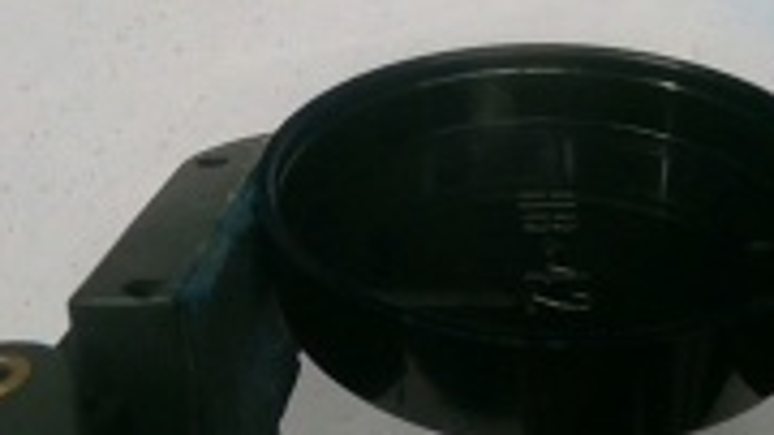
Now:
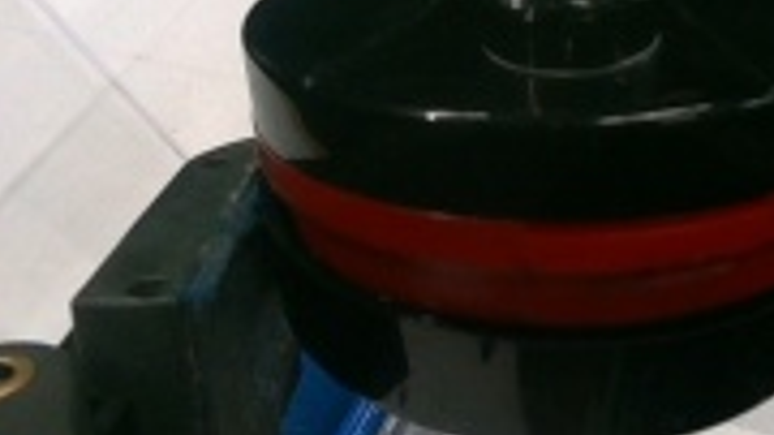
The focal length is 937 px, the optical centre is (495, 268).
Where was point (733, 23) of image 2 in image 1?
moved
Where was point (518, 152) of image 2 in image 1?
moved
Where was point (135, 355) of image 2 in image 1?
on the gripper
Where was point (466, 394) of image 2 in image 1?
on the gripper
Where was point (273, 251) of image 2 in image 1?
on the gripper
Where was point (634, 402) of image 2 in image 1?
on the gripper
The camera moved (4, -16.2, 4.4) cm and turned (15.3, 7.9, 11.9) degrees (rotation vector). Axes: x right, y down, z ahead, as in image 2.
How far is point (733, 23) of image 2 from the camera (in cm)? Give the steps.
In image 1: it moved, so can't triangulate
Depth by eye ≈ 8.1 cm
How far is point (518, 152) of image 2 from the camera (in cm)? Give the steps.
In image 1: it moved, so can't triangulate
Depth by eye ≈ 7.0 cm
